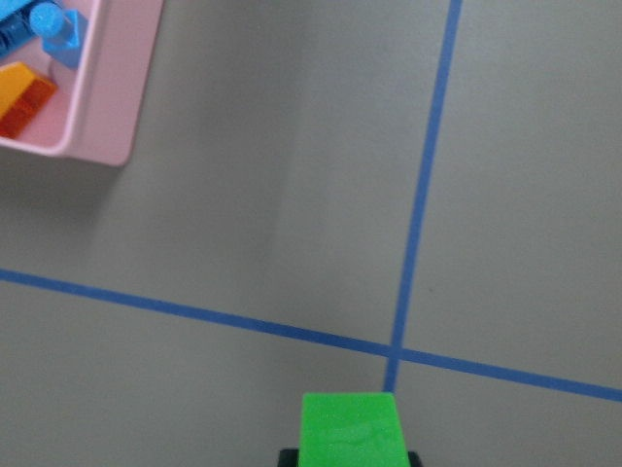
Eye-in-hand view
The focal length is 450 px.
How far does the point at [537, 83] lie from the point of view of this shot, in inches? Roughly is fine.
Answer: approx. 15 in
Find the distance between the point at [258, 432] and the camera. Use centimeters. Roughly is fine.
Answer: approx. 38 cm
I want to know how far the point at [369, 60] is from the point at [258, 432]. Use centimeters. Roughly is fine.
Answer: approx. 33 cm
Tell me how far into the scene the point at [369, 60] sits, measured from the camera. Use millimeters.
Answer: approx. 385 mm
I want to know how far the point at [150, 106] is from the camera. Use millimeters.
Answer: approx. 394 mm
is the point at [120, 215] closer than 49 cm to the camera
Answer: yes
